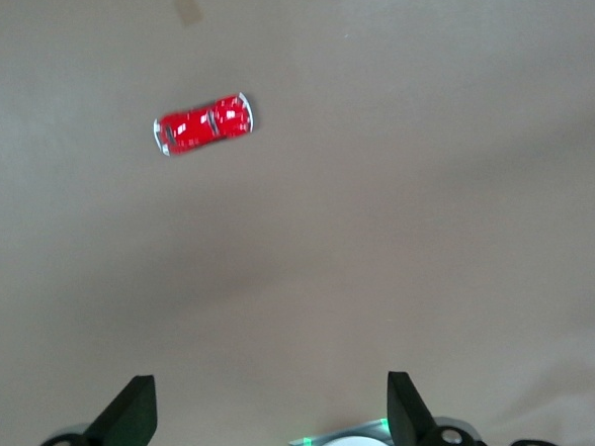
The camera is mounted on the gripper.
the spot at pixel [392, 213] distance from lens: 20.1 in.
the spot at pixel [298, 344] camera range: 22.5 in.
farthest of the spot at pixel [213, 112] and the spot at pixel [6, 426]: The spot at pixel [6, 426].
estimated depth of the spot at pixel [68, 147]: 18.7 in.
